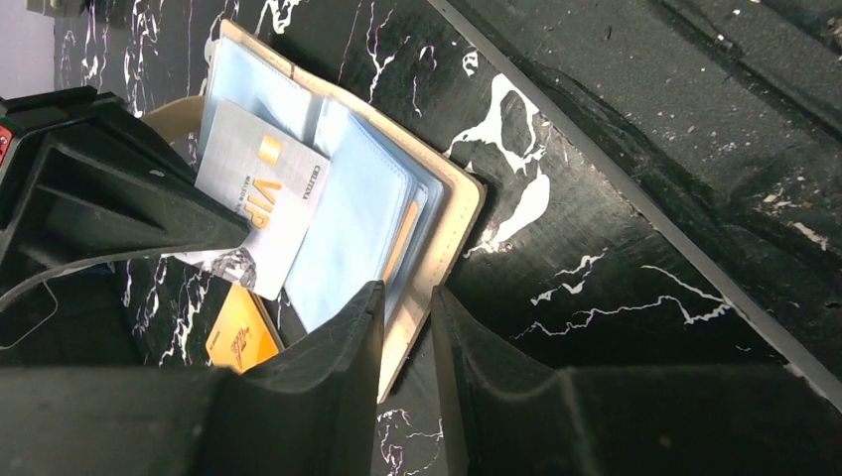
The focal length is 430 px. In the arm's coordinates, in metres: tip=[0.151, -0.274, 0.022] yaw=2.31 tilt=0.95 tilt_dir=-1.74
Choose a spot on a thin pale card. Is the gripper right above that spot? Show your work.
Thin pale card: at (261, 171)
Spot straight below the gripper: (417, 289)
Gap right in the image ≈ -0.076 m
Gap up in the image ≈ 0.042 m
Image right, in the arm's axes = (cos(yaw), sin(yaw)) = (cos(2.31), sin(2.31)) = (-0.674, 0.739)
Image up, in the arm's axes = (-sin(yaw), cos(yaw)) = (-0.739, -0.674)
Move = gap right · image right + gap up · image up = -0.076 · (-0.674, 0.739) + 0.042 · (-0.739, -0.674) = (0.020, -0.084) m
New position = tip + move = (0.151, -0.274) + (0.020, -0.084) = (0.171, -0.358) m
Length of the move = √(0.020² + (-0.084)²) = 0.086 m
Lined up (within 0.02 m)? 0.086 ≥ 0.02, so no
